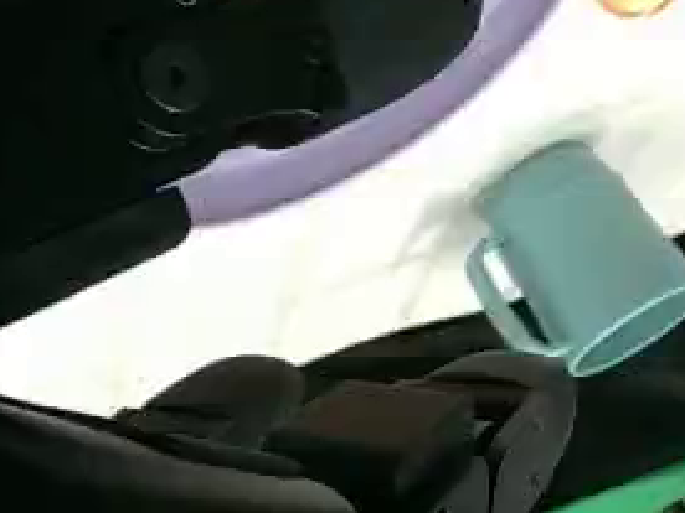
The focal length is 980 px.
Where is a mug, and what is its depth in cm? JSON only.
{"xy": [609, 283], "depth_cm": 44.3}
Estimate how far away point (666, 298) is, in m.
0.472
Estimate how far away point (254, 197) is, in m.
0.341
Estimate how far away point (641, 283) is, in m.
0.440
